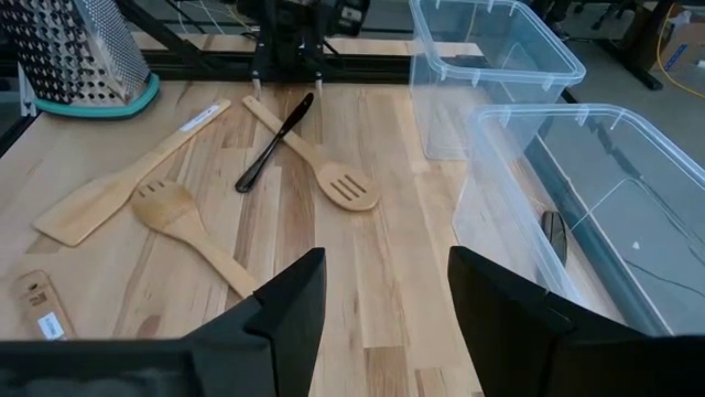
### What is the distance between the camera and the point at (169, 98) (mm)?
Approximately 577 millimeters

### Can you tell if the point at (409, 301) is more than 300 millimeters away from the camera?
Yes

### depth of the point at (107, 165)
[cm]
Approximately 46.5 centimeters

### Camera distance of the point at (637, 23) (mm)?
Approximately 2823 millimeters

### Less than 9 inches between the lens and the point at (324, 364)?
No

